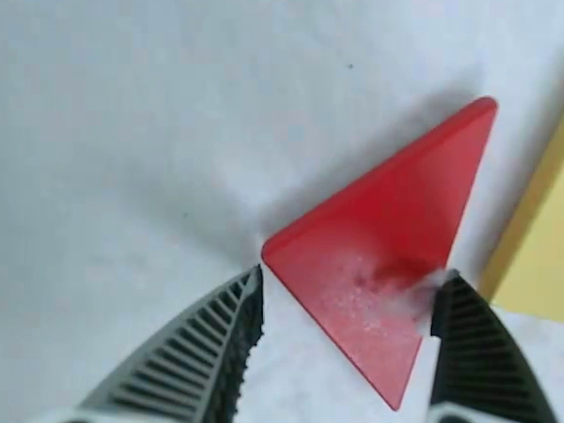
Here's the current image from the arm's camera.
**Question:** Pixel (58, 7) from pixel (522, 172), distance? Report lengths in cm.
**Answer:** 11.1cm

**Question:** Say the depth of pixel (48, 405). Report lengths in cm.
**Answer:** 14.6cm

**Question:** Compute the depth of pixel (45, 84) in camera coordinates. Report lengths in cm.
**Answer:** 9.8cm

**Question:** Tell me the distance from the viewpoint to pixel (71, 135). Report lengths in cm.
**Answer:** 10.4cm

**Question:** Which one's further back, pixel (230, 211) or pixel (58, 7)?
**Answer:** pixel (230, 211)

